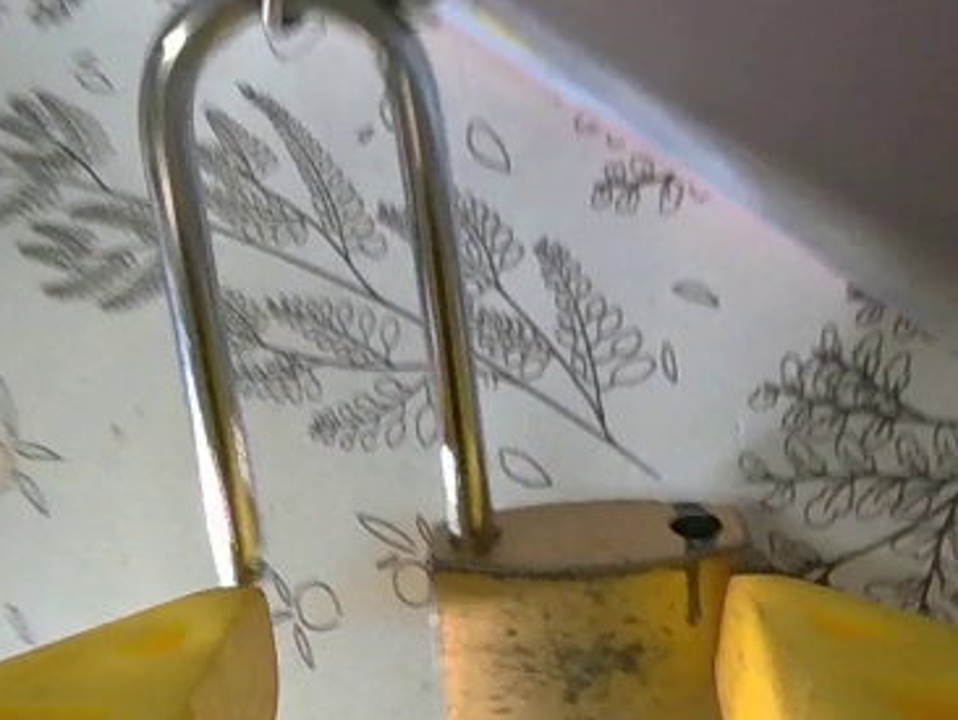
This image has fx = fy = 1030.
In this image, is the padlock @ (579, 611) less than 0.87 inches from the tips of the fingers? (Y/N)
Y
